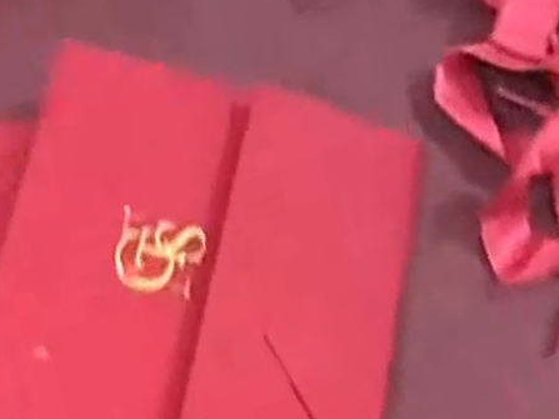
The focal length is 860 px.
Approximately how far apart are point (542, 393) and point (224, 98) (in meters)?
0.16

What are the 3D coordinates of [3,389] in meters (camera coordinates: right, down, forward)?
(-0.091, 0.059, 0.272)

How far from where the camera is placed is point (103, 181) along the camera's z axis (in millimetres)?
300

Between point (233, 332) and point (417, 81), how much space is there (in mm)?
127

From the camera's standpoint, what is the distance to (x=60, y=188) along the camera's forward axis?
295mm

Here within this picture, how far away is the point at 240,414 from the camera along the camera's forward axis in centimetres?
28.1

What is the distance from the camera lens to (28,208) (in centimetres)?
29.0

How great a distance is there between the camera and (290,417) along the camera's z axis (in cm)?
28.4

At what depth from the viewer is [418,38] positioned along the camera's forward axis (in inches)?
13.71

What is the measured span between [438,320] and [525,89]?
0.10 m

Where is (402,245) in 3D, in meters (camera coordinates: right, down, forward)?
(0.044, 0.014, 0.320)

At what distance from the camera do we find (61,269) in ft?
0.94

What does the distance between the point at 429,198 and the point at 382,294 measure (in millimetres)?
44

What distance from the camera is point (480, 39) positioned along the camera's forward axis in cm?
34.2

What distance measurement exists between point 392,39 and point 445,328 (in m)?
0.12

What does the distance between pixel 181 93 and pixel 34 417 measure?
130 mm

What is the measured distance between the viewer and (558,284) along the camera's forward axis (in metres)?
0.33

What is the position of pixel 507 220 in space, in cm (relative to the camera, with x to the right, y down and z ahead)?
(8.3, 0.5, 33.0)
